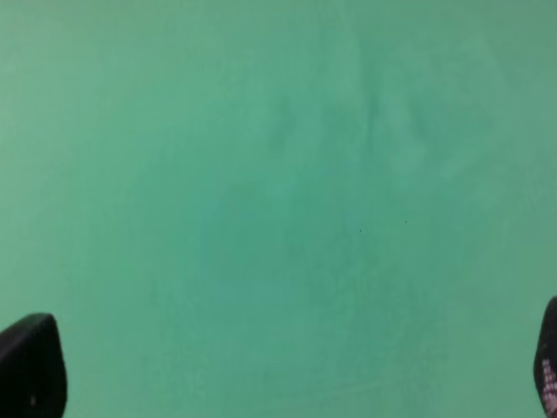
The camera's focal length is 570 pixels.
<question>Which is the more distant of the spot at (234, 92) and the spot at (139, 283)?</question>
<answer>The spot at (234, 92)</answer>
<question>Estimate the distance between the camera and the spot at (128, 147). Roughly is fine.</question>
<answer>43cm</answer>
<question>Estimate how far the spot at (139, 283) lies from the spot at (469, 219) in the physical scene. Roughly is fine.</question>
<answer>23cm</answer>
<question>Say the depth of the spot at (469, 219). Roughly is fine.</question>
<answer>40cm</answer>
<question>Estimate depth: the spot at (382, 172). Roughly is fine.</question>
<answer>42cm</answer>
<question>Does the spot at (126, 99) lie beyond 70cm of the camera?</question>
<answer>Nope</answer>
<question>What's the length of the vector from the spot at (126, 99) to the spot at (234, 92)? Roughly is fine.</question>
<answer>9cm</answer>
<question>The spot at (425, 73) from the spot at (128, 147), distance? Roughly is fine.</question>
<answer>25cm</answer>
